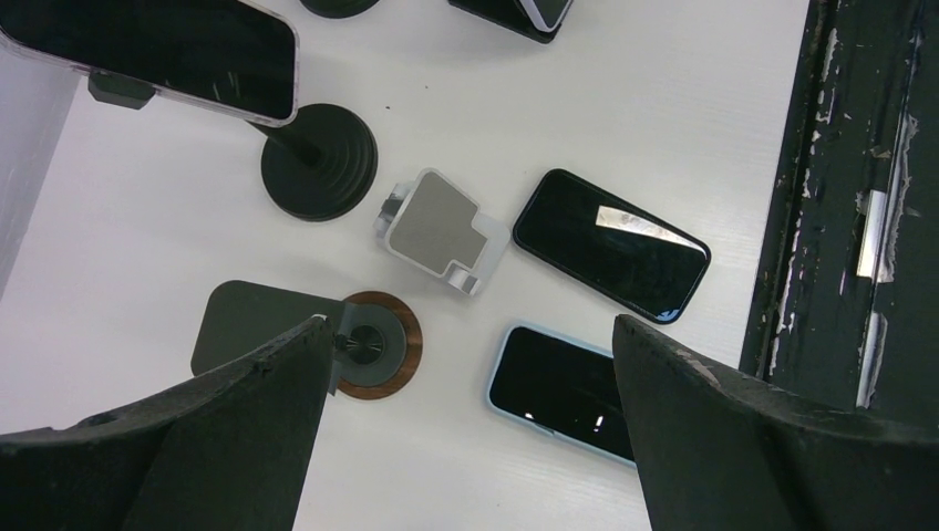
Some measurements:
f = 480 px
Question: Work out how long the black phone @ (637, 259) is. [centimeters]
Answer: 15.1cm

Question: Depth of the black phone @ (637, 259) from the viewer (centimeters)?
Answer: 38.6cm

Question: I'm wondering whether the black phone @ (637, 259) is less wide than 4cm.
Answer: No

